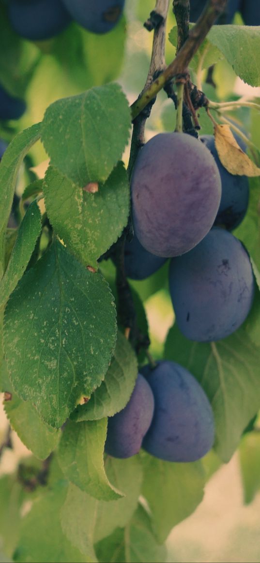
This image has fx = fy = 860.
Input: how far away is the green leaf at pixel (58, 334) from the camera in this shot
Output: ~30.2 cm
Input: Is the separation between the dark blue plum at pixel (174, 194) and the camera under 50 cm? Answer yes or no.
Output: Yes
Input: Estimate the camera's range to the ripe plum cluster at pixel (195, 285).
Output: ~35.9 cm
Input: If you measured straight from the dark blue plum at pixel (174, 194) to the plum stem at pixel (179, 107) with a ruler, what would you get?
Output: ~3.2 cm
Input: I want to know how far the plum stem at pixel (179, 107) is from the camera.
Output: ~29.2 cm
Input: Could you work out the distance between the ripe plum cluster at pixel (195, 285) and the green leaf at pixel (58, 334)?
Output: ~7.9 cm
Input: Distance of the point at (225, 287) relative to the point at (121, 382)?
Output: ~5.8 cm
Input: how far away is the point at (121, 382) from the camera in this shot
Output: ~34.1 cm
